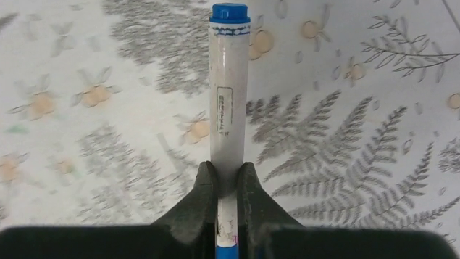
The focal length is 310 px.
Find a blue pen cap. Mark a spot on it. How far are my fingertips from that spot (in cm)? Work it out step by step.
Where the fingertips would meet: at (228, 168), depth ≈ 14.9 cm
Blue pen cap: at (228, 11), depth ≈ 10.9 cm
Ahead = object depth - fingertip depth = 10.9 - 14.9 = -4.0 cm
Right of the fingertips ≈ 0.0 cm
Down from the fingertips ≈ -5.9 cm
Distance = √(ahead² + right² + down²) = √((-4.0)² + 0.0² + (-5.9)²) = 7.1 cm
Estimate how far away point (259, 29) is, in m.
0.159
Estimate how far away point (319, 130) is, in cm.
17.8
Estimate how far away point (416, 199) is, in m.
0.191
